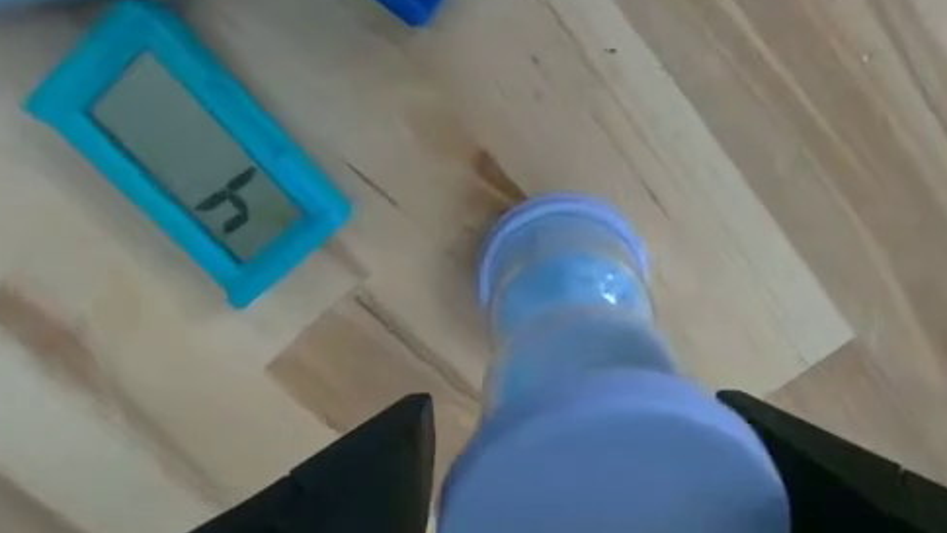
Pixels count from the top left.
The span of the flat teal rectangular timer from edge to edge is 3.7 centimeters.
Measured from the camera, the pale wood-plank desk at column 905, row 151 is 15.8 centimeters away.
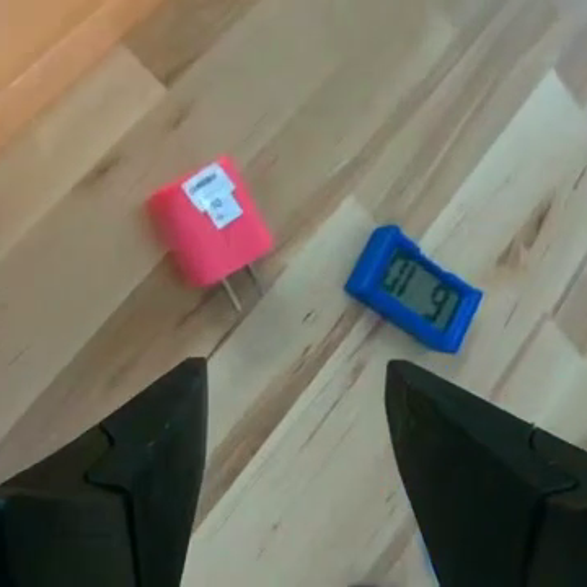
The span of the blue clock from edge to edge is 3.5 centimeters.
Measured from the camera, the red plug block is 18.8 centimeters away.
